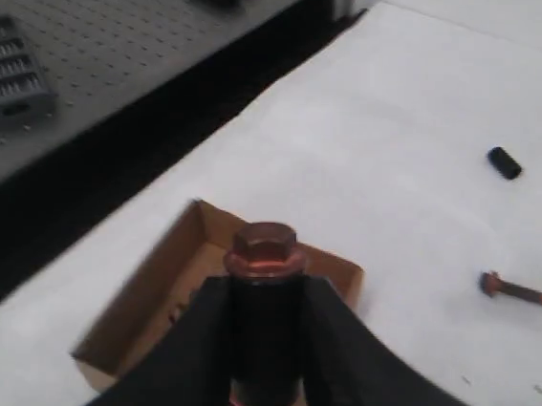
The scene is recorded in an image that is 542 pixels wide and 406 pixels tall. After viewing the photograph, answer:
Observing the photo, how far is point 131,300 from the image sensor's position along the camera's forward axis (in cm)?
34.7

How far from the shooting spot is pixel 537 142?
0.537 m

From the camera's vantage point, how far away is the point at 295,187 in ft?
1.574

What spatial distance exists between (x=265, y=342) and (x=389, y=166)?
42.2 centimetres

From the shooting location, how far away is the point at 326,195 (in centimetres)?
47.4

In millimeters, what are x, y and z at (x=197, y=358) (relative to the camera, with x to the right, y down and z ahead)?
(-12, 26, 80)

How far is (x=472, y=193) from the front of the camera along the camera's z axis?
48.2 cm

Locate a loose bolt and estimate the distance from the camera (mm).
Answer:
[520,292], 396 mm

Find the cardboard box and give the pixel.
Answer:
(150, 304)

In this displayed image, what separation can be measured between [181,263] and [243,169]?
0.139m

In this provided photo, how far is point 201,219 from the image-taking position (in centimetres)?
40.1

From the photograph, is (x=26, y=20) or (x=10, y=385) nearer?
(x=10, y=385)

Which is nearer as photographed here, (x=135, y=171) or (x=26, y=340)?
(x=26, y=340)

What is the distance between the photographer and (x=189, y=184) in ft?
1.565

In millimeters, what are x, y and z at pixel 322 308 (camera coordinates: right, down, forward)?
(11, 21, 98)

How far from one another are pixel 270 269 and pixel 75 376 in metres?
0.297

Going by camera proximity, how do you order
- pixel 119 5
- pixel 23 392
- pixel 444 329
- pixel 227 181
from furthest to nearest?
pixel 119 5 → pixel 227 181 → pixel 444 329 → pixel 23 392

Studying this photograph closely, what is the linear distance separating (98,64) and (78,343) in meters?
0.331

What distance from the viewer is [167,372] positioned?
76 mm

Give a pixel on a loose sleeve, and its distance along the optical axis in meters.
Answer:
[504,161], 0.494 meters
